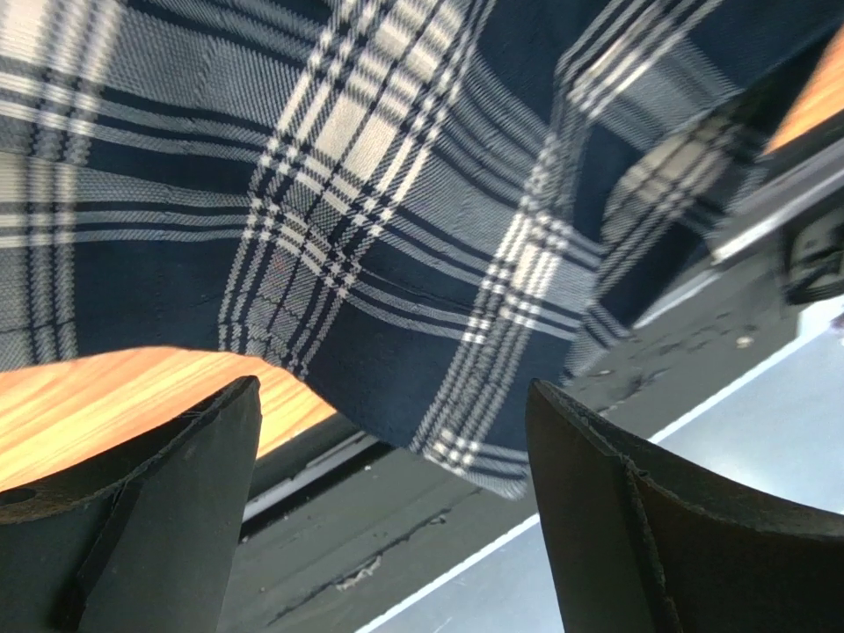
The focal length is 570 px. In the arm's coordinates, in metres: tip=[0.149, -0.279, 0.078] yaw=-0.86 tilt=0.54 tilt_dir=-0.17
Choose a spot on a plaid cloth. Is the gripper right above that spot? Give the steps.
Plaid cloth: pixel (165, 115)
Spot straight below the gripper: (324, 302)
Error right in the image ≈ -0.039 m
Error up in the image ≈ 0.061 m
Image right, in the arm's axes = (cos(yaw), sin(yaw)) = (cos(-0.86), sin(-0.86)) = (0.652, -0.758)
Image up, in the arm's axes = (-sin(yaw), cos(yaw)) = (0.758, 0.652)
Move = error right × image right + error up × image up = -0.039 × (0.652, -0.758) + 0.061 × (0.758, 0.652) = (0.021, 0.069) m
Goal = tip + move = (0.149, -0.279) + (0.021, 0.069) = (0.170, -0.210) m
Distance to move = √(0.021² + 0.069²) = 0.072 m
Lined up (within 0.02 m)? 0.072 ≥ 0.02, so no
